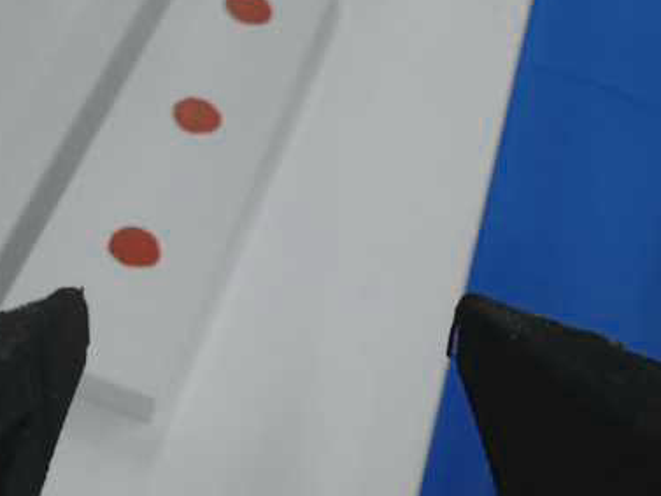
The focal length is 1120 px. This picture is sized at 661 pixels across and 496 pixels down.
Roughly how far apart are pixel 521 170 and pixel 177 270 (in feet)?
0.54

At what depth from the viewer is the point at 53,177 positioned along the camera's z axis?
0.40 m

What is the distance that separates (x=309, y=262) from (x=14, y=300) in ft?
0.36

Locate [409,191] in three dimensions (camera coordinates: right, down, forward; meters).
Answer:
(0.031, -0.022, 0.439)

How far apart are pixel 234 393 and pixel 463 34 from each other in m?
0.21

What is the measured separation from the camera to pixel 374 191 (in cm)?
43.4

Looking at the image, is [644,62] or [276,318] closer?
[276,318]

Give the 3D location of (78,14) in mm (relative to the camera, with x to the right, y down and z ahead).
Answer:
(-102, -94, 447)

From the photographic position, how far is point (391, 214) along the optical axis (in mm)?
430

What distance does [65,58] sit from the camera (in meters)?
0.43

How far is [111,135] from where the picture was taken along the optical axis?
1.293 ft

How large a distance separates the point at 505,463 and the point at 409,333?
25.4 centimetres

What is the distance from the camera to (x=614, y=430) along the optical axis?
0.11 metres

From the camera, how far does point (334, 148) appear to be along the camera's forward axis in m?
0.44

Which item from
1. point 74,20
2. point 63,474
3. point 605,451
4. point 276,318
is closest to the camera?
point 605,451

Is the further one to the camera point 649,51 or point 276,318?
point 649,51

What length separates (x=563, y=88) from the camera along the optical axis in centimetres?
49.8

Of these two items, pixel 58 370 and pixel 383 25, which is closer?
pixel 58 370

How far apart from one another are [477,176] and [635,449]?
1.161 ft

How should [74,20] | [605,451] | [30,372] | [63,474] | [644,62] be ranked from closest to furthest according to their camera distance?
1. [605,451]
2. [30,372]
3. [63,474]
4. [74,20]
5. [644,62]

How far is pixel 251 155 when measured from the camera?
406 millimetres

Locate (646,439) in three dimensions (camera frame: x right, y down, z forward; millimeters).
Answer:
(29, 17, 102)

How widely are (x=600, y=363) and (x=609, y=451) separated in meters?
0.02
